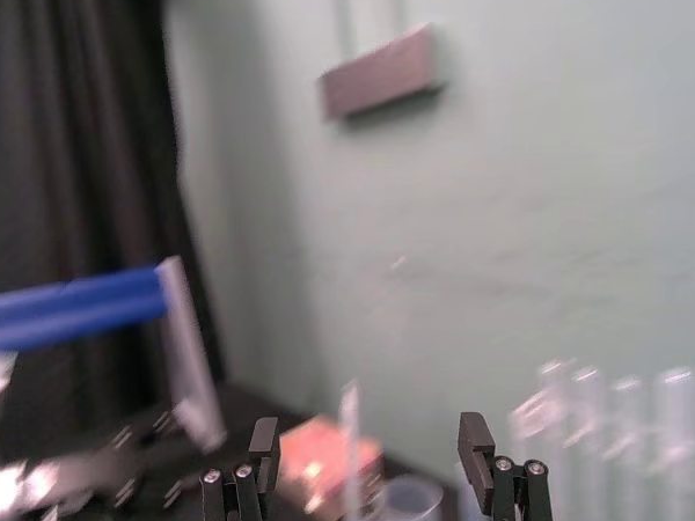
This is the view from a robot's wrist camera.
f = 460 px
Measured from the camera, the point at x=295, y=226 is 43.8 inches away.
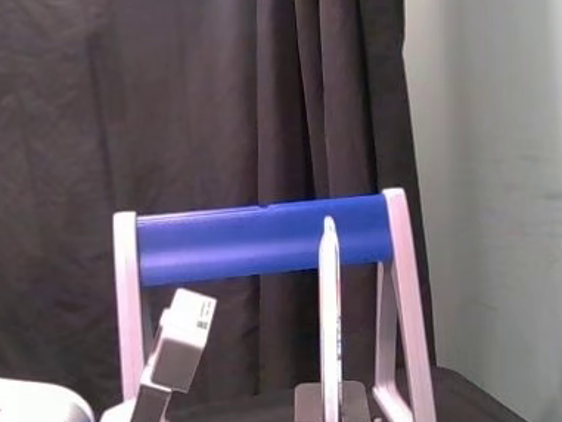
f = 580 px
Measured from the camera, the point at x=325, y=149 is 40.7 inches away.
